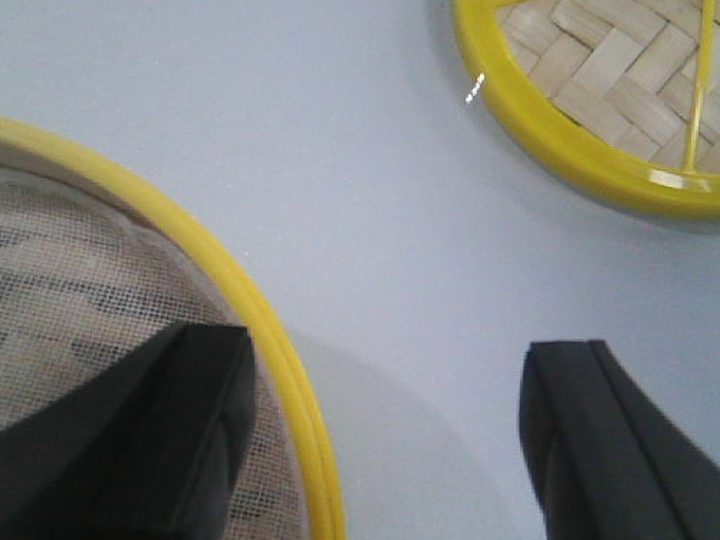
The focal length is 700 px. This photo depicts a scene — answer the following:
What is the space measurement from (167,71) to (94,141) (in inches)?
1.71

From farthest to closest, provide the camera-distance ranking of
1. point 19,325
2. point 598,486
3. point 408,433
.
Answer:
point 408,433
point 19,325
point 598,486

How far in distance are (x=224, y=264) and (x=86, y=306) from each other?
54 millimetres

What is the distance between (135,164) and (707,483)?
0.26m

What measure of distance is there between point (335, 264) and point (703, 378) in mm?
156

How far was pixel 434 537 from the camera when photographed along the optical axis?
10.34 inches

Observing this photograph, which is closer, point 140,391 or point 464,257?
point 140,391

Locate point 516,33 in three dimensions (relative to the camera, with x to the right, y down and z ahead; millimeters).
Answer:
(68, -102, 296)

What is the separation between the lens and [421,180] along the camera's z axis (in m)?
0.30

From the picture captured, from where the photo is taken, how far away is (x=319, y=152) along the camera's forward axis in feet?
0.98

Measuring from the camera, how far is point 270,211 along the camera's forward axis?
292 mm

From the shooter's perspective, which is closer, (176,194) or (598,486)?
(598,486)

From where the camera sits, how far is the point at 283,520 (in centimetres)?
22.7

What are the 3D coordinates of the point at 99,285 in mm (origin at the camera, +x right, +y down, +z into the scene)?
(-86, 5, 242)

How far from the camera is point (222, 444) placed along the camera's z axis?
95mm

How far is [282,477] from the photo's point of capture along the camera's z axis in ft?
0.75

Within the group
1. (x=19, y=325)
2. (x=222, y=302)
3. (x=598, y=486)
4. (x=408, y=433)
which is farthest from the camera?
(x=408, y=433)

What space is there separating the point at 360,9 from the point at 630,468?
27.9cm

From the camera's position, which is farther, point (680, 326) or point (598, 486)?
point (680, 326)

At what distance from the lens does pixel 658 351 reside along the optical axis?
285 millimetres

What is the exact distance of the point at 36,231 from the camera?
24.4 centimetres

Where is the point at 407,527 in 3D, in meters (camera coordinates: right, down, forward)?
(0.017, 0.093, 0.263)

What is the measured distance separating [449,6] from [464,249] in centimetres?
11.9
